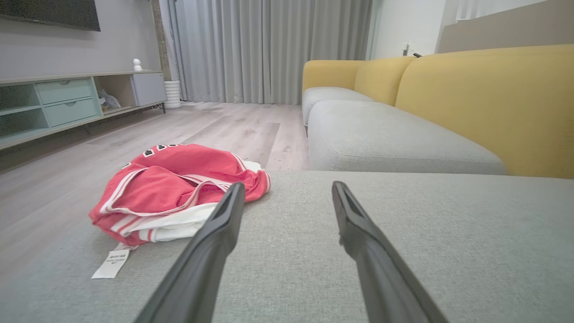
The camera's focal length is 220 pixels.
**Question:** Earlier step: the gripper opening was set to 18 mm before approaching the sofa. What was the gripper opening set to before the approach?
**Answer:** The gripper opening was set to 18 mm.

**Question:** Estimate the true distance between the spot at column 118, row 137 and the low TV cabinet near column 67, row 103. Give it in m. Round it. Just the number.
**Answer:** 0.4

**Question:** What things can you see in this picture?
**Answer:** There is a sofa, a piece of clothing with a tag, a low cabinet, a wall-mounted screen, curtains and two gripper fingers.

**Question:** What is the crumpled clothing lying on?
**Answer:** It is lying on the grey seat cushion in front of the gripper.

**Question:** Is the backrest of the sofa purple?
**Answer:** No, it's yellow.

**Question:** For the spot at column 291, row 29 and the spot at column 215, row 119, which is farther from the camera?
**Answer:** spot at column 291, row 29

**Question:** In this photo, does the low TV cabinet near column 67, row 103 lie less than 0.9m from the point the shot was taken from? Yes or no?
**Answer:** no

